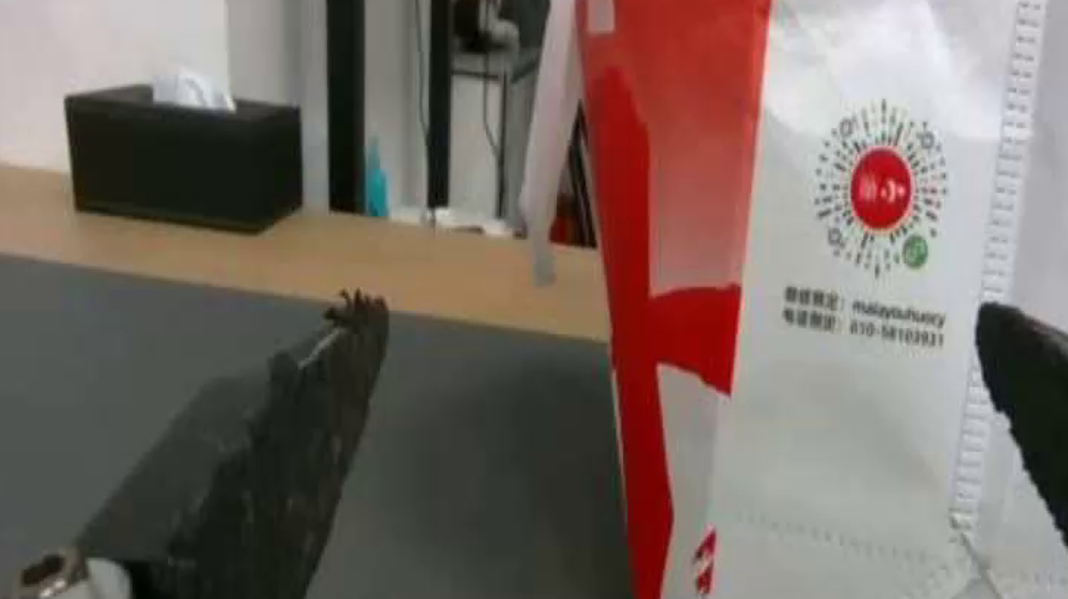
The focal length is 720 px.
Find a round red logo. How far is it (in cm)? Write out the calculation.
Pixel: (881, 186)
Opposite edges: (850, 189), (914, 189)
Size in pixels = 914 − 850 = 64 px
True size ≈ 2.2 cm
Distance from the camera = focal length × true size ÷ size in pixels = 720 × 2.2 ÷ 64 = 24.8 cm
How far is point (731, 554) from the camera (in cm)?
27.5
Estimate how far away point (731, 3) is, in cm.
24.1
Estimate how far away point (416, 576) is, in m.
0.389
